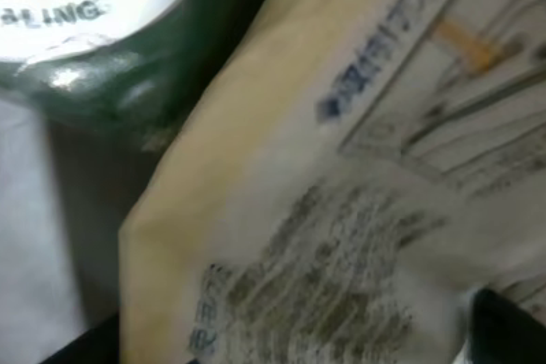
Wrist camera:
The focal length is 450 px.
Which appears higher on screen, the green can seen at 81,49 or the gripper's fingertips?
the green can seen at 81,49
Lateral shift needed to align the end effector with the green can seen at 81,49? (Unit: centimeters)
left 3.0
